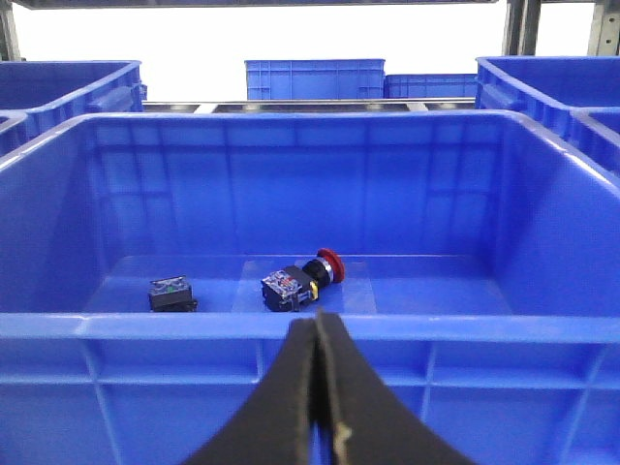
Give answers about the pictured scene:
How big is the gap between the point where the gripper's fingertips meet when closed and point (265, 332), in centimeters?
7.0

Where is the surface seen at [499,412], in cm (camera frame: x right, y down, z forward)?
(8.3, 8.3, 20.8)

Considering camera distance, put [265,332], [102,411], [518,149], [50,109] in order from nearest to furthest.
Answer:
[265,332] < [102,411] < [518,149] < [50,109]

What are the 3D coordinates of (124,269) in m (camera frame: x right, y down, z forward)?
(-0.195, 0.052, 0.511)

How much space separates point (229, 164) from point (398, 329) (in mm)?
337

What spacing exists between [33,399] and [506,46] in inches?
81.96

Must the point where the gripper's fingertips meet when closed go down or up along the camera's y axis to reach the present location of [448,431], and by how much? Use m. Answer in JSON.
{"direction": "down", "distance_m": 0.062}

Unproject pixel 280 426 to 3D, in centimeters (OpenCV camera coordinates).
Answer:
(-0.4, 3.0, 7.0)

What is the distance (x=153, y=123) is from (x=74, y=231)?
125mm

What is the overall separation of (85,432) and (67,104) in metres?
0.42

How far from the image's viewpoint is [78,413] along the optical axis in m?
0.21

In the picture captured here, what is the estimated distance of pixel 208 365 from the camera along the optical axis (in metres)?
0.20

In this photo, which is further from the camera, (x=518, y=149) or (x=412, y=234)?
(x=412, y=234)

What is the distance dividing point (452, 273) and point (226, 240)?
24.5cm

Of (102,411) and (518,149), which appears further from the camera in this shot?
(518,149)

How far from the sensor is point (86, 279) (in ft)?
1.51

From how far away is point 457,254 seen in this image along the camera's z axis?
0.53 metres

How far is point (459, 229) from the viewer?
0.51 m

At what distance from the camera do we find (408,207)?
0.50 metres

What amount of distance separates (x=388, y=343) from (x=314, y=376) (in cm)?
10.7

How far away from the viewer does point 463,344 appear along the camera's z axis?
0.19 meters

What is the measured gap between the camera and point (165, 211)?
50.9cm

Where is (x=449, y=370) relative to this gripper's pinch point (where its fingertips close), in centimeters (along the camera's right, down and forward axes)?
(5.5, 2.9, 8.0)

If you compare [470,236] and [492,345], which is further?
[470,236]

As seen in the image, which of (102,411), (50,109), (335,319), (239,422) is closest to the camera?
(239,422)

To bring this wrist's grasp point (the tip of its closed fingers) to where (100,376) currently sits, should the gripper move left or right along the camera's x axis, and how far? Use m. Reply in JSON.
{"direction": "left", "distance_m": 0.088}

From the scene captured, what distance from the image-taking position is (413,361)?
195 mm
